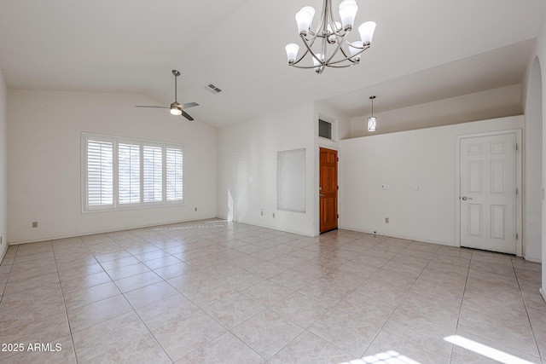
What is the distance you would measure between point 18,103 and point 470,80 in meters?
8.65

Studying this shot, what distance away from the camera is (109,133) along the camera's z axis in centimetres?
559

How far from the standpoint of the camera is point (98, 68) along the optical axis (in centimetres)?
416

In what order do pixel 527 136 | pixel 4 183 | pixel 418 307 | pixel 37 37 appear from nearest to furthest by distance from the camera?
pixel 418 307, pixel 37 37, pixel 527 136, pixel 4 183

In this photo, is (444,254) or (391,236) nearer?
(444,254)

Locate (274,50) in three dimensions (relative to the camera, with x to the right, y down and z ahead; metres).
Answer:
(0.02, -2.17, 3.76)

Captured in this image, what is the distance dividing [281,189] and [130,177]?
3922 mm

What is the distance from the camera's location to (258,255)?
12.9 ft

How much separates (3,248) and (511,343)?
6.95 meters

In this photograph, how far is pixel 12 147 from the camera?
4520 millimetres

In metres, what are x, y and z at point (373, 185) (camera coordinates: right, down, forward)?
(2.39, 0.08, 5.43)

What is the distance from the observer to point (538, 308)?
226 cm

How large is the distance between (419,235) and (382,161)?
1754 mm

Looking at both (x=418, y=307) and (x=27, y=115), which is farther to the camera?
(x=27, y=115)

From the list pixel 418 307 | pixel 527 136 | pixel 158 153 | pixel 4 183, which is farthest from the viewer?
pixel 158 153

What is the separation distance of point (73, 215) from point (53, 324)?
403cm

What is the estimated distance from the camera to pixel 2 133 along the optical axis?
4047 mm

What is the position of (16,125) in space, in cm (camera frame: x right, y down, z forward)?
(-513, -113, 455)

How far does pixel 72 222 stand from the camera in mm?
5133

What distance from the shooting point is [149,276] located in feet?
10.1

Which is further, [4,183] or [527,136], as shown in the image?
[4,183]

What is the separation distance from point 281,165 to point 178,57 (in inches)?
124

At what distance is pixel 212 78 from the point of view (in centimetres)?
488
